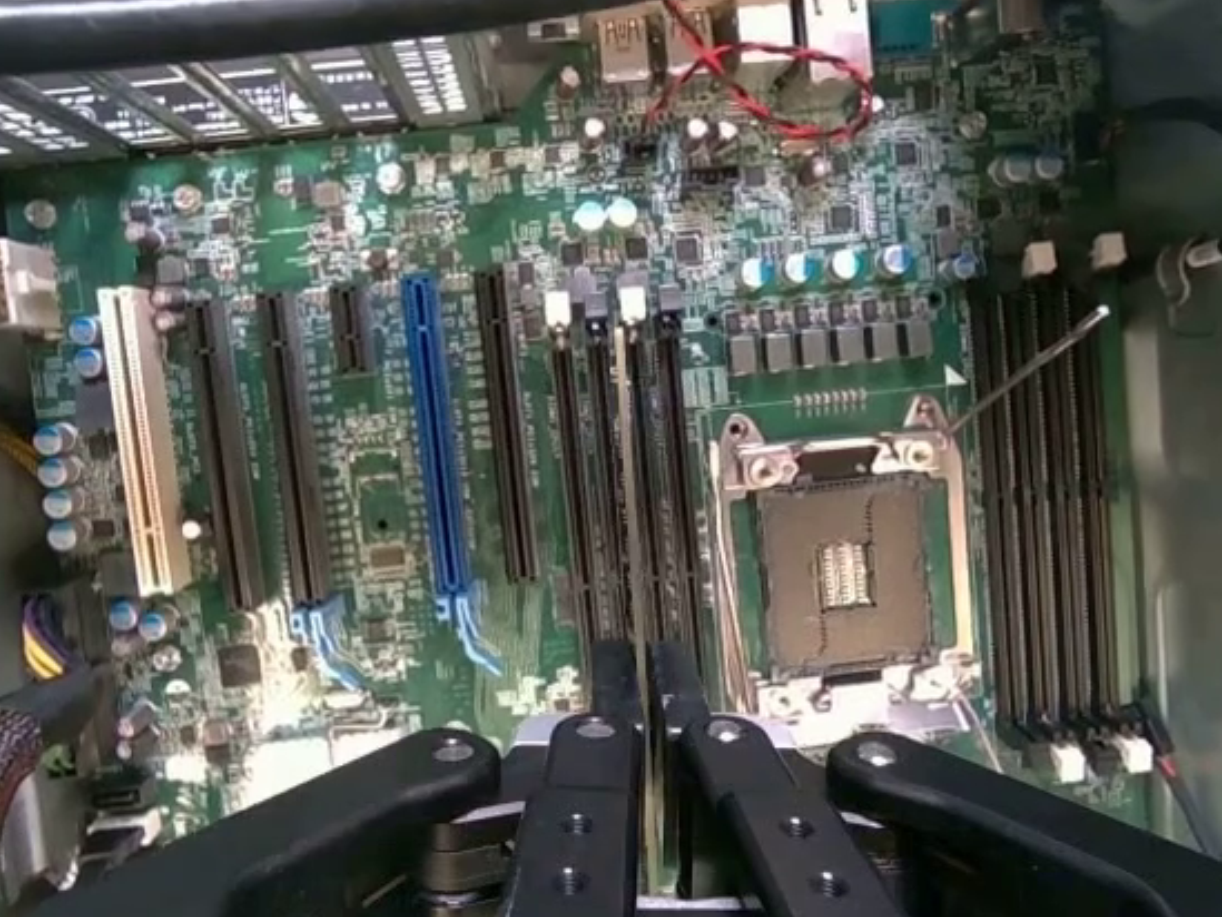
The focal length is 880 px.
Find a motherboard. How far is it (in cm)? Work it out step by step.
Location: (419, 415)
Edge pixels: (43, 454), (1120, 406)
Apparent span = sqrt((1120 - 43)**2 + (454 - 406)**2) = 1078 px
Real span ~ 31.8 cm
Distance = focal length * real span / apparent span = 880 * 31.8 / 1078 = 26.0 cm
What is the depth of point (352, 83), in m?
0.214
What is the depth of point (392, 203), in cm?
25.4
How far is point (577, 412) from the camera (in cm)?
25.7
